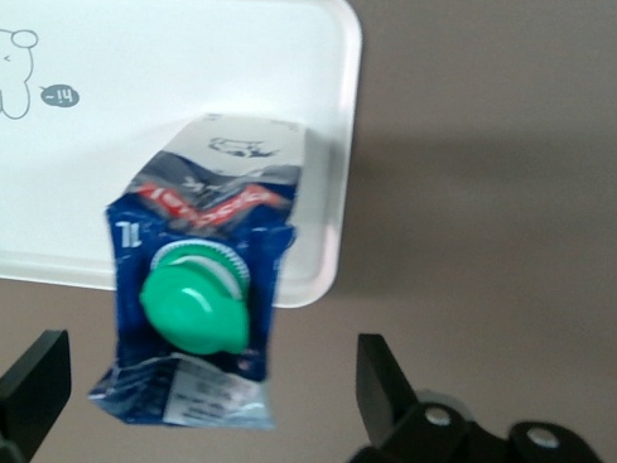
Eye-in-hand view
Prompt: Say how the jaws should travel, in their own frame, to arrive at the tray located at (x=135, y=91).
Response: 0.066 meters to the left, 0.092 meters up and 0.182 meters forward

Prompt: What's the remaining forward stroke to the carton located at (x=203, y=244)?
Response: 0.007 meters

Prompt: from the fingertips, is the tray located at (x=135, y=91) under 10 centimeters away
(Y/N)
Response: N

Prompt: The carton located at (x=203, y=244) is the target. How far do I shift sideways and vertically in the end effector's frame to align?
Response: 0.005 meters to the left and 0.033 meters up

